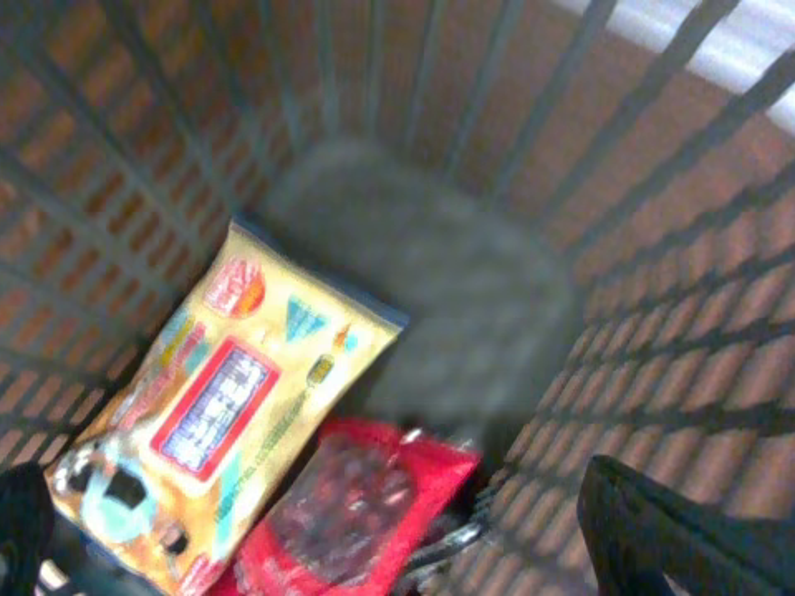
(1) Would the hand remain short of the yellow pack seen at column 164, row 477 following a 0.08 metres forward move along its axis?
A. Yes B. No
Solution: A. Yes
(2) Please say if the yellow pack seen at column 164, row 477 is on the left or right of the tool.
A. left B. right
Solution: A. left
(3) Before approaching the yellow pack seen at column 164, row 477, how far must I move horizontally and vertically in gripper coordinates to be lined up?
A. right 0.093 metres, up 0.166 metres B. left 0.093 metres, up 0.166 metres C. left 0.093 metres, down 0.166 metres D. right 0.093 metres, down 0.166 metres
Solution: C. left 0.093 metres, down 0.166 metres
